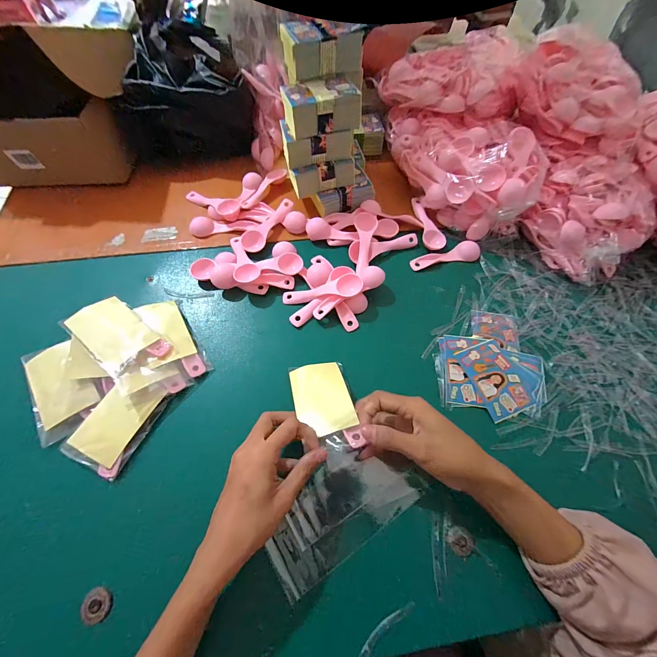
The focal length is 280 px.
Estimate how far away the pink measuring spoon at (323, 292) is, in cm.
39.6
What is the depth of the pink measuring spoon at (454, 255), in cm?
44.0
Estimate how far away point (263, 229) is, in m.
0.439
